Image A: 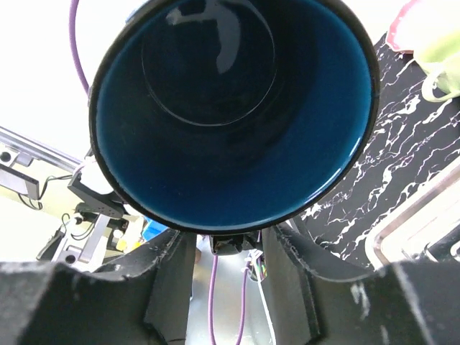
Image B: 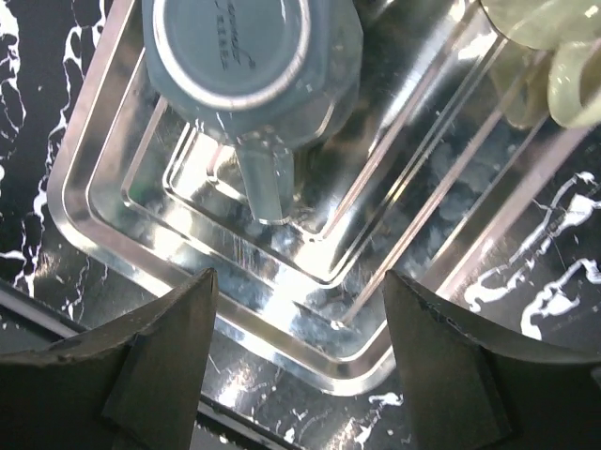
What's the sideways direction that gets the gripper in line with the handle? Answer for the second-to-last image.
Right

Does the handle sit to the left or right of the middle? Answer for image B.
Right

